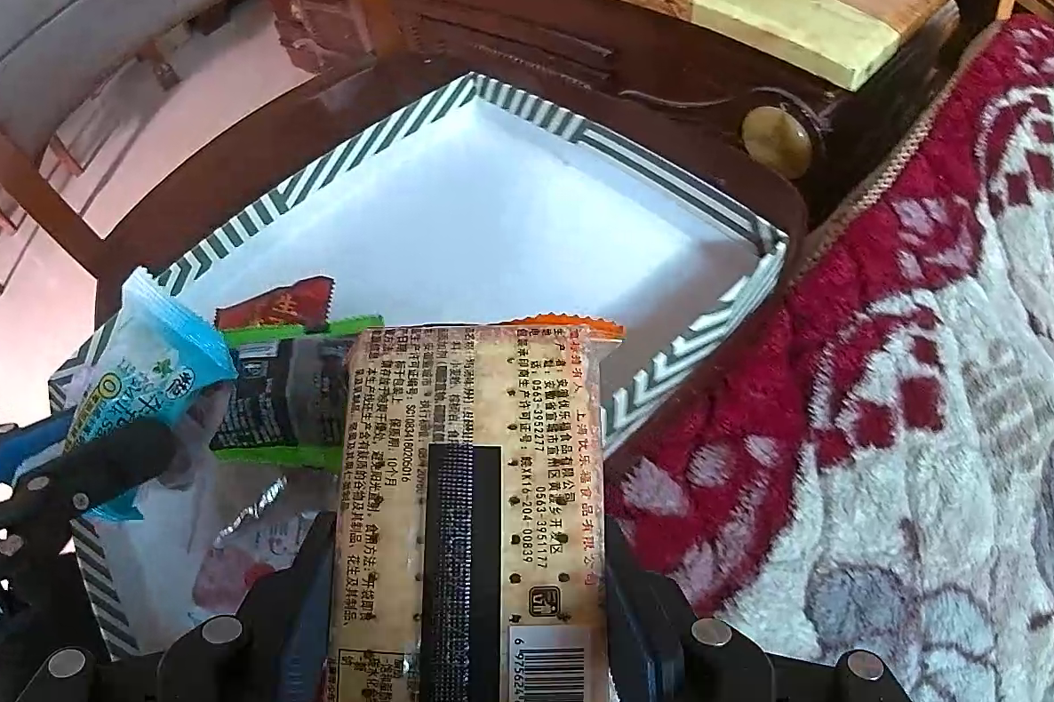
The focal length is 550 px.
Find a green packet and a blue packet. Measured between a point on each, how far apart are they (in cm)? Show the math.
Green packet: pixel (284, 416), depth ≈ 17.2 cm
Blue packet: pixel (161, 356), depth ≈ 15.1 cm
Difference in the image plane ≈ 4.0 cm
Depth difference = 17.2 - 15.1 = 2.1 cm
Total distance = √(difference in the image plane² + depth difference²) = √(4.0² + 2.1²) = 4.5 cm
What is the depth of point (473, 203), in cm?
28.5
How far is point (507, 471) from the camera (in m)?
0.11
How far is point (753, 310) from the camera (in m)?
0.22
